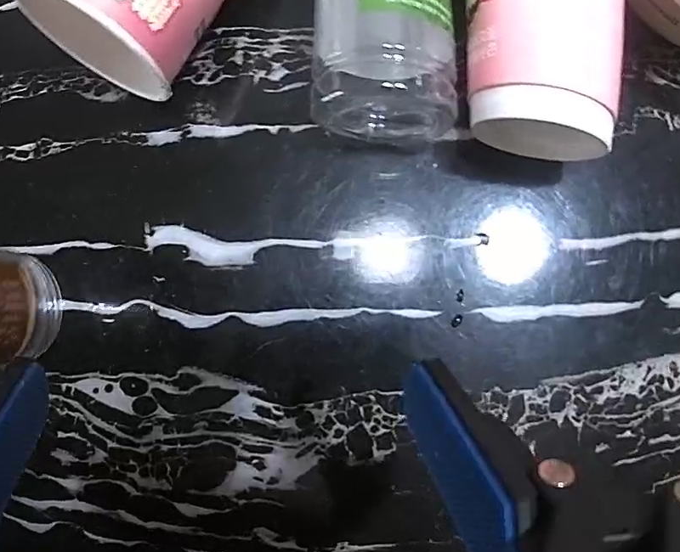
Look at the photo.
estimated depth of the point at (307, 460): 22.3 centimeters
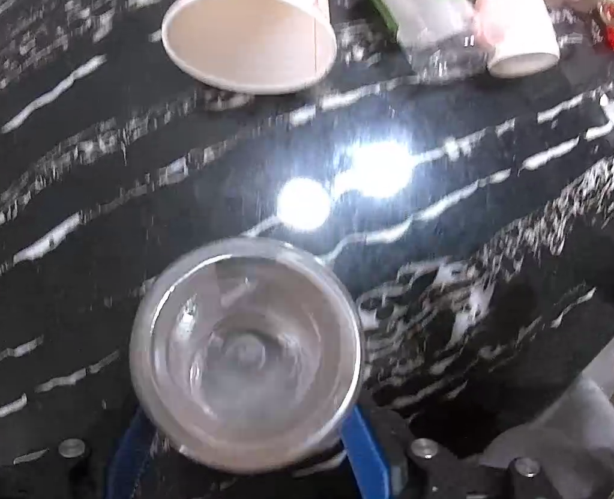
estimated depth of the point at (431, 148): 22.8 centimeters
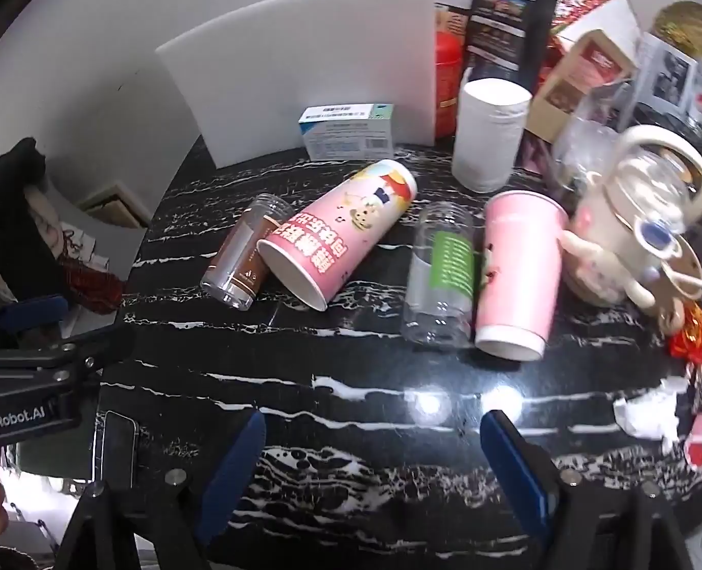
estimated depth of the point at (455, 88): 34.5 centimeters
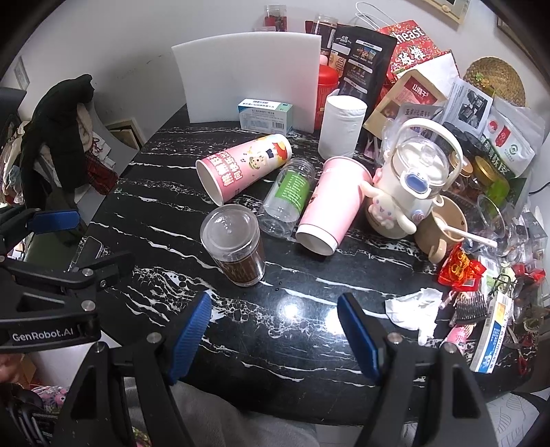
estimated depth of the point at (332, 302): 28.3 centimeters
